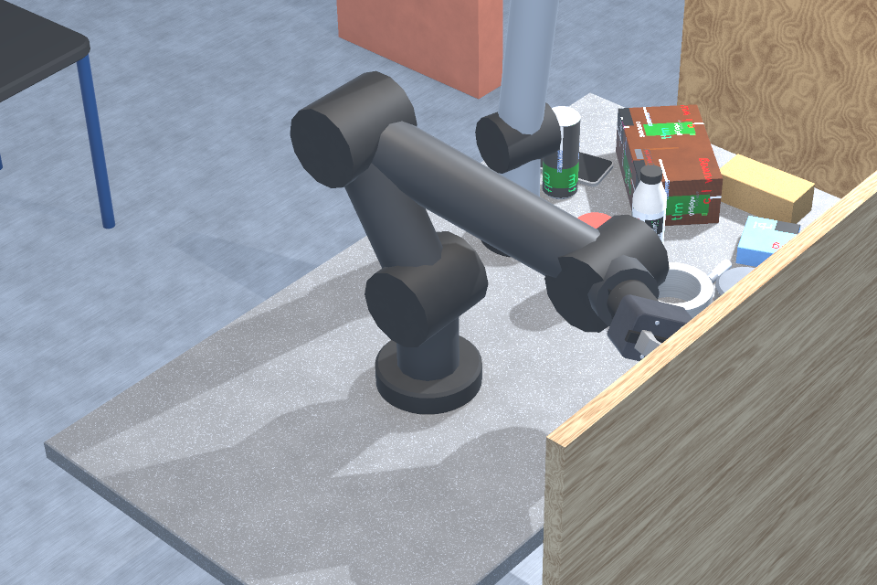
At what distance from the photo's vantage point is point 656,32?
14.862 ft

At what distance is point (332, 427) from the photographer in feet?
7.275

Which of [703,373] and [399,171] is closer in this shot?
[703,373]

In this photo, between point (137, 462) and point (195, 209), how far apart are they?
1805 mm

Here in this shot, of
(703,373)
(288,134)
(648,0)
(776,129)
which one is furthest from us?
(648,0)

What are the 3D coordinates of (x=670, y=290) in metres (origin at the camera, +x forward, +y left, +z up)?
(2.411, -0.319, 0.003)

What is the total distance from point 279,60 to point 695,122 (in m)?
2.011

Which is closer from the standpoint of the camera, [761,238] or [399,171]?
[399,171]

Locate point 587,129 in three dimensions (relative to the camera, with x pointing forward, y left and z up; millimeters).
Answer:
(2765, -235, 256)

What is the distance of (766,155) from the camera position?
9.933 ft

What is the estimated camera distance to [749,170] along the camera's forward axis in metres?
2.578

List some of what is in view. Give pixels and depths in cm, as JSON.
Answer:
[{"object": "box", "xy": [677, 159], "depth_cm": 254.8}]

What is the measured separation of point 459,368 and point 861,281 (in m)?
0.608

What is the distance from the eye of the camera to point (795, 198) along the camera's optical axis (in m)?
2.518

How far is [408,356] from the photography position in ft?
7.280

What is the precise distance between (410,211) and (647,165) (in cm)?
44.2

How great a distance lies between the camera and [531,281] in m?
2.451

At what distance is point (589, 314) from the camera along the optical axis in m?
2.128
